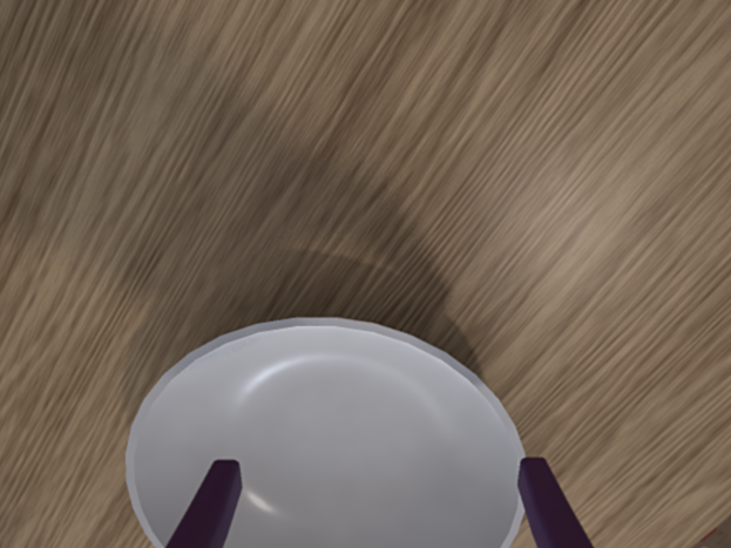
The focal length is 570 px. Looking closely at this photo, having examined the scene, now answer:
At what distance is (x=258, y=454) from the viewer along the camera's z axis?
23.5cm

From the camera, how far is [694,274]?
0.644 ft

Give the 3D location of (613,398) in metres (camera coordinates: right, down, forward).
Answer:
(0.098, 0.049, 0.219)

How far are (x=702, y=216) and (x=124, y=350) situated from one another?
0.216m

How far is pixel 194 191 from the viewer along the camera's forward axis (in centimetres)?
19.7

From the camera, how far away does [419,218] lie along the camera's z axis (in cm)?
19.5

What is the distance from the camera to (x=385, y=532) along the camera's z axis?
24.1 cm

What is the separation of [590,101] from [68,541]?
28.4 centimetres

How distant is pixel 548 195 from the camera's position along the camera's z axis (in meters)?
0.189

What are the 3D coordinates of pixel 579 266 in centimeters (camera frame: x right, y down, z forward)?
(7.6, -0.3, 19.8)

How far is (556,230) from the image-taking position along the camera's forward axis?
0.635 ft

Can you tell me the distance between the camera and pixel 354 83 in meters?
0.180

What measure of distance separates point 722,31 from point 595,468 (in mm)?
170

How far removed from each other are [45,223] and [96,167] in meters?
0.030
